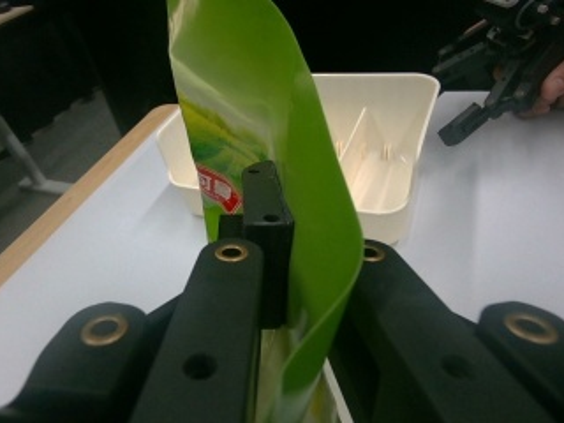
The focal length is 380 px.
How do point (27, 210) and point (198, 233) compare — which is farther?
point (27, 210)

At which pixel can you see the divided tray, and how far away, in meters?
(400,113), 0.370 meters

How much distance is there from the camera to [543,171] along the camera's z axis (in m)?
0.37

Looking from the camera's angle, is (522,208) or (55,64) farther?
(55,64)

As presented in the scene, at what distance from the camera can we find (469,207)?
13.92 inches

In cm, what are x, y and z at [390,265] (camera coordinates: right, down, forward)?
(2.1, 1.1, 7.8)

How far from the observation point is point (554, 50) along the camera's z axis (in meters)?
0.34

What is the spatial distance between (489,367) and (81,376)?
55 mm

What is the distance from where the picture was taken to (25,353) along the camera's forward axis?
304mm

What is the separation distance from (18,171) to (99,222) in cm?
187.3

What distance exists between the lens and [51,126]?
221.1 centimetres

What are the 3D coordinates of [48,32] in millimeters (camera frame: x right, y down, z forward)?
(-1321, -1013, 2057)

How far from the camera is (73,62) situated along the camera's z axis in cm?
221.8

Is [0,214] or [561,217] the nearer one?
[561,217]

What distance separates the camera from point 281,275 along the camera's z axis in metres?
0.09

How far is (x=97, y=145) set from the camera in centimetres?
193.8

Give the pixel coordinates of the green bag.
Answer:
(295, 177)

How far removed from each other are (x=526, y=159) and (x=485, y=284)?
16.6cm

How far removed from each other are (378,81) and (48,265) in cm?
37.6
